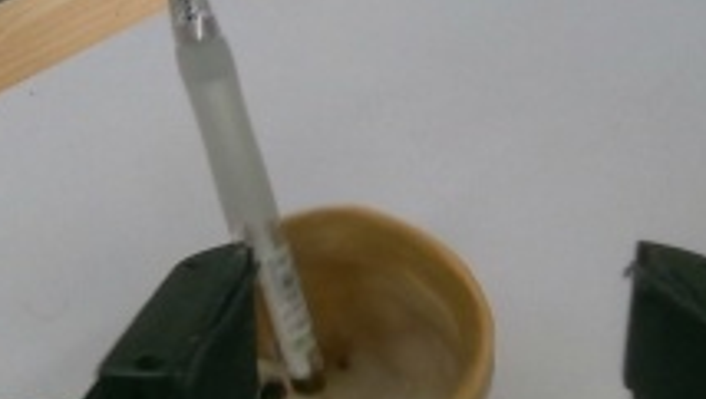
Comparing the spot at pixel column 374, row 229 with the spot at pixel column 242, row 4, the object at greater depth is the spot at pixel column 242, row 4.
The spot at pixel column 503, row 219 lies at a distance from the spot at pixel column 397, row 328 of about 97 millimetres.
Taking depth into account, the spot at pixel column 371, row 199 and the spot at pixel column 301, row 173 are 31 millimetres apart.
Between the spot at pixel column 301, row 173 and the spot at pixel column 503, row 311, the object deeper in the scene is the spot at pixel column 301, row 173.
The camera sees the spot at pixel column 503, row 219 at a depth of 268 millimetres.
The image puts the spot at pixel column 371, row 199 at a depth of 275 millimetres.
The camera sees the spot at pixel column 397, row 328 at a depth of 187 millimetres.
